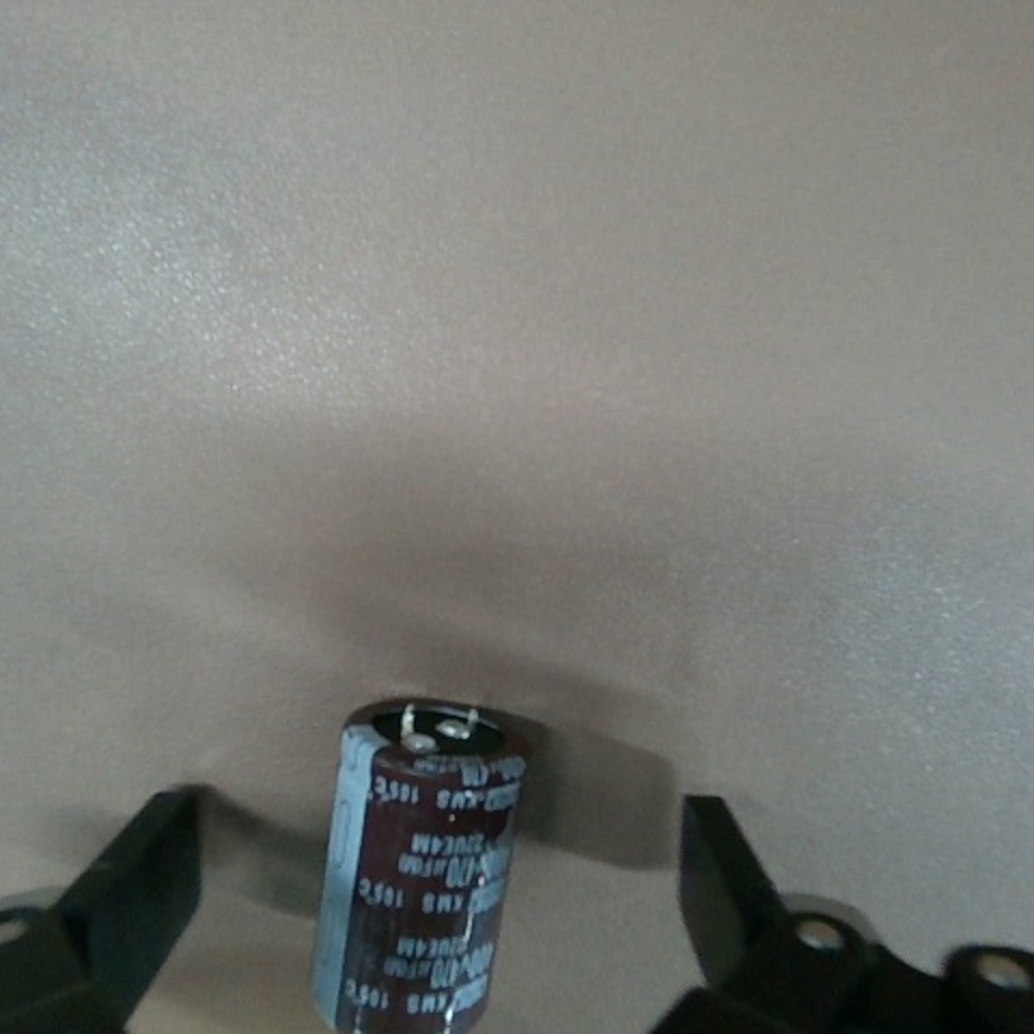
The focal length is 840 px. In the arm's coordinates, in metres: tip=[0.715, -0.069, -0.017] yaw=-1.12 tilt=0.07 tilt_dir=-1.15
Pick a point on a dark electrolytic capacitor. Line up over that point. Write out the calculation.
Dark electrolytic capacitor: pixel (429, 780)
Spot straight below the gripper: (439, 841)
Offset right in the picture ~ 0.000 m
Offset up in the picture ~ 0.029 m
Picture right, in the arm's axes = (cos(yaw), sin(yaw)) = (cos(-1.12), sin(-1.12)) = (0.436, -0.900)
Picture up, in the arm's axes = (-sin(yaw), cos(yaw)) = (0.900, 0.436)
Move = offset right * picture right + offset up * picture up = 0.000 * (0.436, -0.900) + 0.029 * (0.900, 0.436) = (0.026, 0.013) m
New position = tip + move = (0.715, -0.069) + (0.026, 0.013) = (0.741, -0.056) m
Distance to move = sqrt(0.026**2 + 0.013**2) = 0.029 m
Lined up already (within 0.02 m)? 0.029 >= 0.02, so no
